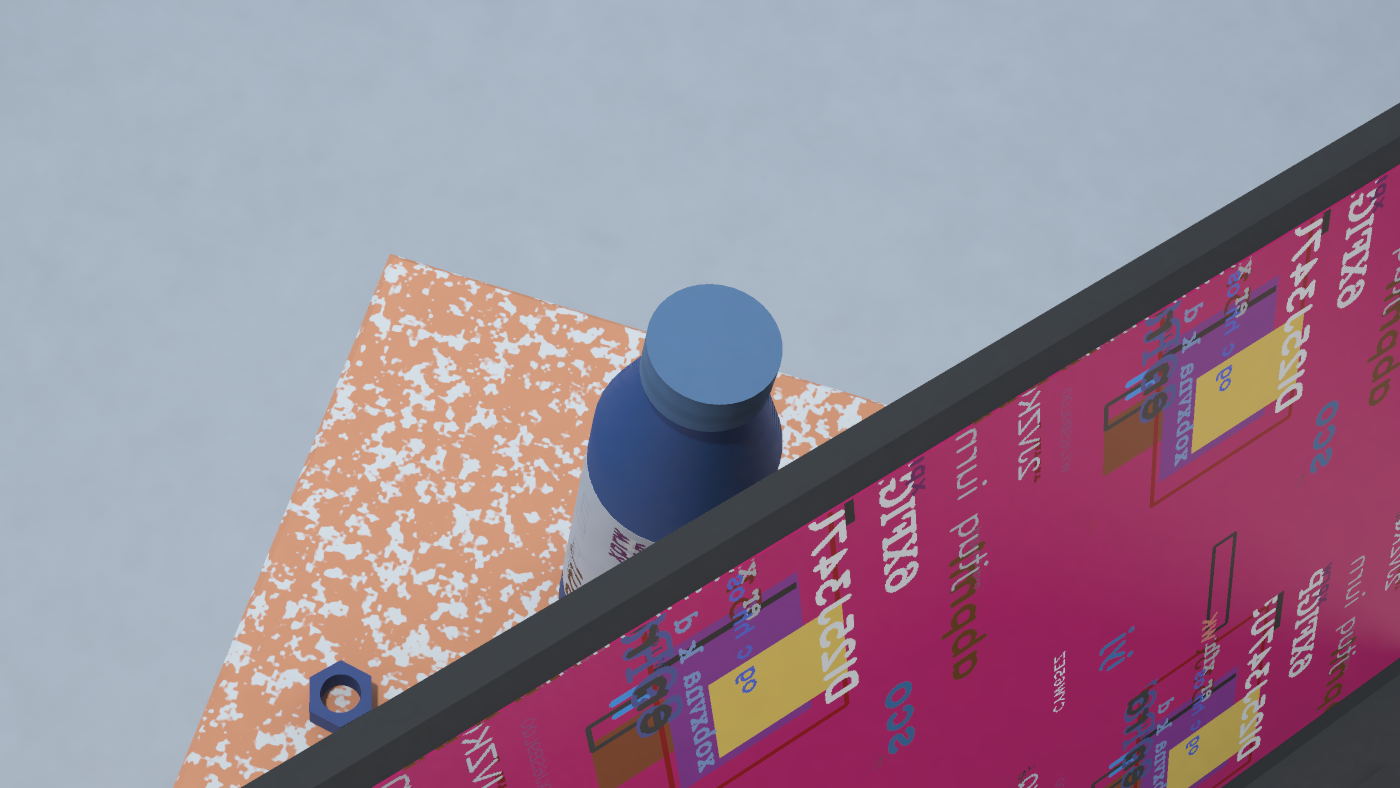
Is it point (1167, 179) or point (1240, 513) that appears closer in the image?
point (1240, 513)

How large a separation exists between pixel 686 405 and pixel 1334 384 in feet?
0.49

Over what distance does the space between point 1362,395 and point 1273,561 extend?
4.6 cm

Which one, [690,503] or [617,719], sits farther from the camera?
[690,503]

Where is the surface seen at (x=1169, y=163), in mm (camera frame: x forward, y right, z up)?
(1875, 410, 201)

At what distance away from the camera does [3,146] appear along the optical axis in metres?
1.72

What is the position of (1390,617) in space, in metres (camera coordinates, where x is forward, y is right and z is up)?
(0.575, 0.185, -0.060)

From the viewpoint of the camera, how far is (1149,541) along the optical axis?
1.560 ft

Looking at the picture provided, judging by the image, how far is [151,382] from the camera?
5.394 ft

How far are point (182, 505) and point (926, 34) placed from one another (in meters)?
0.77

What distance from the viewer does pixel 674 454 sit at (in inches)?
18.91

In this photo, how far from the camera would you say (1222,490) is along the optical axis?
48.3cm

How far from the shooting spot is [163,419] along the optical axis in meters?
1.63

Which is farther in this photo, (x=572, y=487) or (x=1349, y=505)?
(x=572, y=487)

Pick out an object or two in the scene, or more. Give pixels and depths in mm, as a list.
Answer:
- bottle (677, 428): 475 mm

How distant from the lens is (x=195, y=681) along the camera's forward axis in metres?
1.54

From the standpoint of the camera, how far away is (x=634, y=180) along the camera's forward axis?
5.875ft

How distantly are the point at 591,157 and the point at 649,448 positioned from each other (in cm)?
133.2
